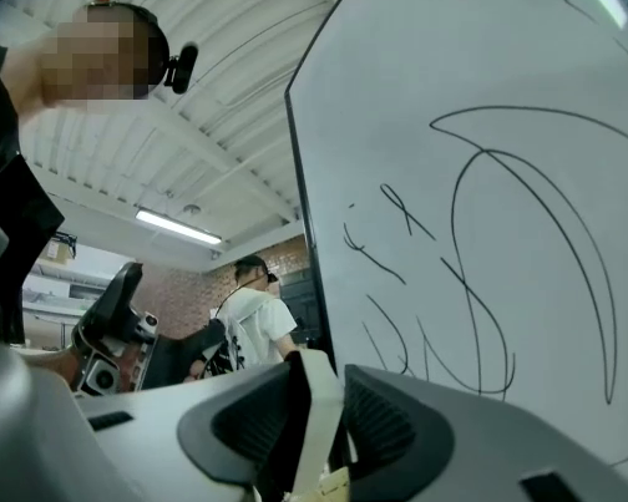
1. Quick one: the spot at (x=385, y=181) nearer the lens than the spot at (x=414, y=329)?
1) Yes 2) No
2
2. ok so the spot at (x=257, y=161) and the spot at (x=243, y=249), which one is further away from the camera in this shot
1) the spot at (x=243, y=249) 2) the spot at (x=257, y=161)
1
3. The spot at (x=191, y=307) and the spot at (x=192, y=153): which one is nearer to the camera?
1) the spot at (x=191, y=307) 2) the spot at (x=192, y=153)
2
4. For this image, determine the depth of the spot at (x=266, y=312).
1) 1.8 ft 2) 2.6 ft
2
